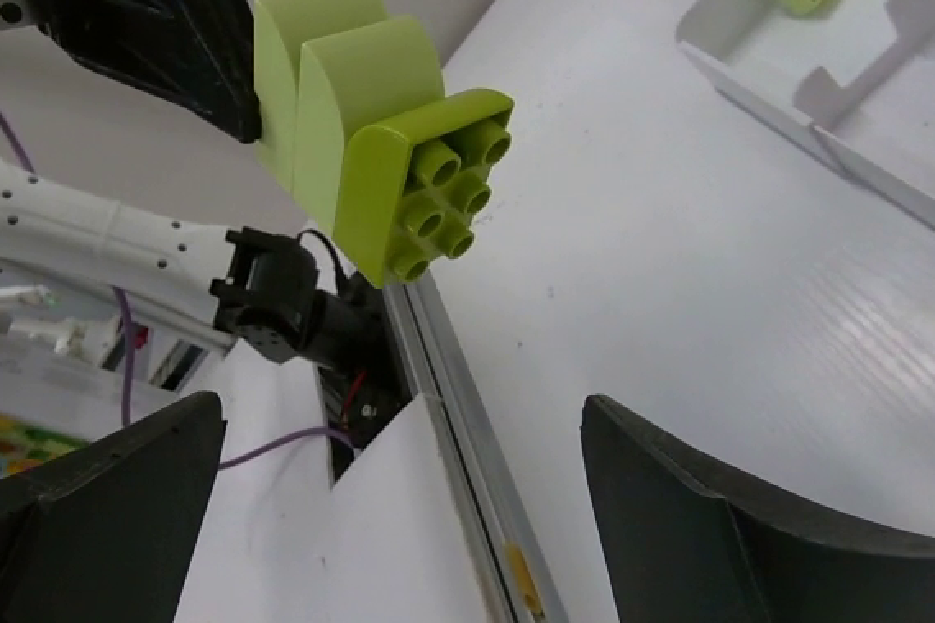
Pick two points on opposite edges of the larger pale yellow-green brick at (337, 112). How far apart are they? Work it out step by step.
Physical span: about 4.7 cm
Edge pixels: (293, 167), (414, 20)
Apparent span = sqrt((414 - 293)^2 + (167 - 20)^2) = 190 px
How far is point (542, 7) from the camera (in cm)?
60.3
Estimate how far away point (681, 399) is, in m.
0.327
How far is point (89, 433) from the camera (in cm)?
75.6
